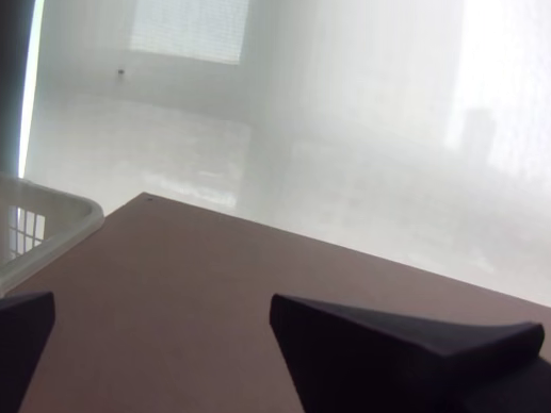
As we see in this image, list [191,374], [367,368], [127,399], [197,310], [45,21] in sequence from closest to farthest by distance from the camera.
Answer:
1. [367,368]
2. [127,399]
3. [191,374]
4. [197,310]
5. [45,21]

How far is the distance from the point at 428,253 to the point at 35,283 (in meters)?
0.69

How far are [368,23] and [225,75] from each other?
29.0 cm

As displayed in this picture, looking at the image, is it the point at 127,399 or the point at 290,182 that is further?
the point at 290,182

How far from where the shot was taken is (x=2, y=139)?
661mm

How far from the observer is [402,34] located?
2.025ft

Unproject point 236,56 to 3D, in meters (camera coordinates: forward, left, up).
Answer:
(0.630, 0.059, 0.271)

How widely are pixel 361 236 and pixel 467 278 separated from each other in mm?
277

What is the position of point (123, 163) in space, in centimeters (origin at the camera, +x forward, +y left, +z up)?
(68.2, 29.9, 8.8)

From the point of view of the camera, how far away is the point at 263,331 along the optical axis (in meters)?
0.30

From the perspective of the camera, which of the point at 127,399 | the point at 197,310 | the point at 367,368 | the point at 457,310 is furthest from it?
the point at 457,310

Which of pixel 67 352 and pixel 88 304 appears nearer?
pixel 67 352

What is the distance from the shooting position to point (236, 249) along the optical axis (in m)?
0.43

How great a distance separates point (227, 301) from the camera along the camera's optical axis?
0.32m

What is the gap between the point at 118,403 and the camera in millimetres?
181

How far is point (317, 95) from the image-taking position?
0.65 meters

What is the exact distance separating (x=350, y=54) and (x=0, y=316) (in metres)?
0.67

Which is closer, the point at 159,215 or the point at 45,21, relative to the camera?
the point at 159,215

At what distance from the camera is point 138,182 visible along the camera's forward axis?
0.69 metres

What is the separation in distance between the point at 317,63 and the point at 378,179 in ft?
0.78

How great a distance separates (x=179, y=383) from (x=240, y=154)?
0.51m

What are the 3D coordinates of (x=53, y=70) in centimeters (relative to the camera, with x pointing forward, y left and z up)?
(63.1, 44.6, 29.6)

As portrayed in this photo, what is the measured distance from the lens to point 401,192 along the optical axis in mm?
685
